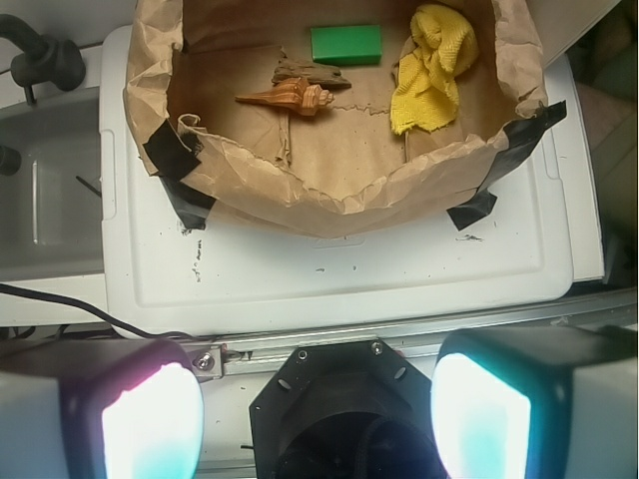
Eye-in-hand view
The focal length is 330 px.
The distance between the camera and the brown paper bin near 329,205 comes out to 6.0 inches.
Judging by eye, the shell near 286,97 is 10.4 inches from the camera.
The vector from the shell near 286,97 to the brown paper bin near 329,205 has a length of 6.0 inches.
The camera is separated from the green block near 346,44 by 11.1 inches.
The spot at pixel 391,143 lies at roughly 11.4 inches from the camera.
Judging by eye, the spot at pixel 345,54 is 11.1 inches from the camera.
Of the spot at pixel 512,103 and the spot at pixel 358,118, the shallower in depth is the spot at pixel 512,103.
